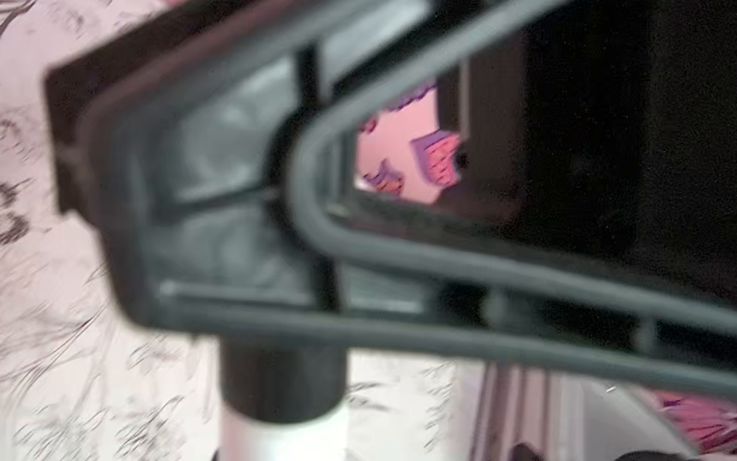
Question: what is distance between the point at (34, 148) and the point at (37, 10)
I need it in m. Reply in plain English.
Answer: The real-world distance between the point at (34, 148) and the point at (37, 10) is approximately 0.177 metres.

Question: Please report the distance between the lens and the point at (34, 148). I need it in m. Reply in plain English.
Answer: The distance from the camera to the point at (34, 148) is 0.361 metres.

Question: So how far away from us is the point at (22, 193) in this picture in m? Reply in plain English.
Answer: The camera sees the point at (22, 193) at a depth of 0.335 metres.

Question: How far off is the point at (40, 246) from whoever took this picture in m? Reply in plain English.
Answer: Seen from the camera, the point at (40, 246) lies at a depth of 0.324 metres.

